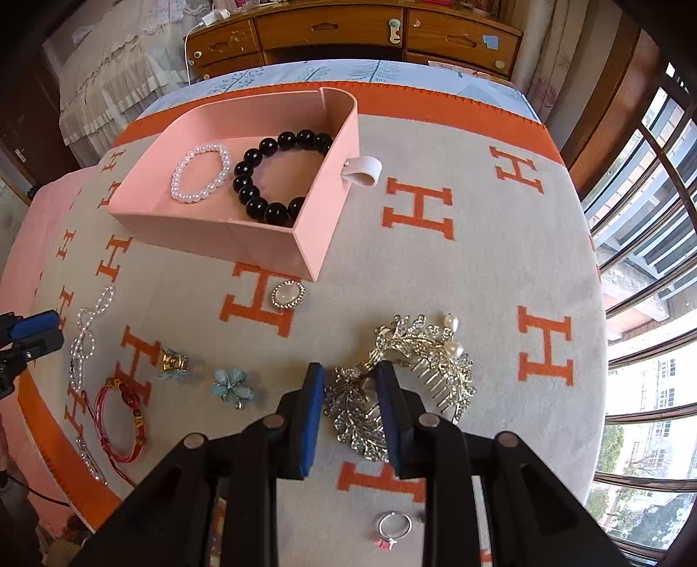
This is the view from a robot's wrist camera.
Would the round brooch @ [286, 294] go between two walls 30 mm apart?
Yes
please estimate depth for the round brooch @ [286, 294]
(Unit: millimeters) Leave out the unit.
145
